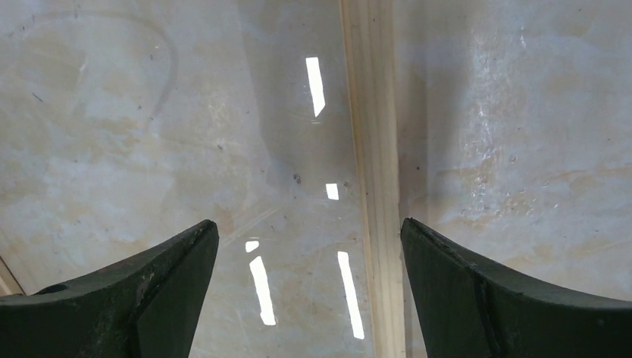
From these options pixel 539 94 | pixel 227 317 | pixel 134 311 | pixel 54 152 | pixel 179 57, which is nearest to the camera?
pixel 134 311

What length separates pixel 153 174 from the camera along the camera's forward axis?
19.3 cm

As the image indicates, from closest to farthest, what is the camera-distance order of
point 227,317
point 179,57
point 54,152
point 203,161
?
point 179,57 < point 203,161 < point 54,152 < point 227,317

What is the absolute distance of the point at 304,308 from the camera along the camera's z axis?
212mm

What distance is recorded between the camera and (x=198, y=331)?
24.9 cm

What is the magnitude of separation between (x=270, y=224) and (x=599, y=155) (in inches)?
6.28

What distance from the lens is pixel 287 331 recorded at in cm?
22.6

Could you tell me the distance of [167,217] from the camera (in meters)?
0.205

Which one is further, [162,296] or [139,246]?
[139,246]

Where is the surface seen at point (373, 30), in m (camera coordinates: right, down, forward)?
(0.024, -0.061, 0.134)

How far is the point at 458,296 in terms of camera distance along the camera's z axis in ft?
0.297

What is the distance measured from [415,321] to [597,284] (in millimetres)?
94

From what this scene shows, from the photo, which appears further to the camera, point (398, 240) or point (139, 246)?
point (139, 246)

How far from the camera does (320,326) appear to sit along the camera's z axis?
21.6 centimetres

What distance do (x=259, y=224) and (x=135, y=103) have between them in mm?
94

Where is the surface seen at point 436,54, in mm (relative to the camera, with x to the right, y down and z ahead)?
(49, -51, 133)

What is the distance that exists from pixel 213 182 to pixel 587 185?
183 millimetres

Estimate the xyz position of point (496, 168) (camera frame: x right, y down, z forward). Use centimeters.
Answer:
(8.2, -0.5, 14.7)

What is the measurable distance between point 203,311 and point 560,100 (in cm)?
24.5

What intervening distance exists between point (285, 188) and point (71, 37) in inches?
5.25

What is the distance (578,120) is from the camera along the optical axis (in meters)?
0.132

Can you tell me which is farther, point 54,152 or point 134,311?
point 54,152

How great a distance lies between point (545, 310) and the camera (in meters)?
0.057
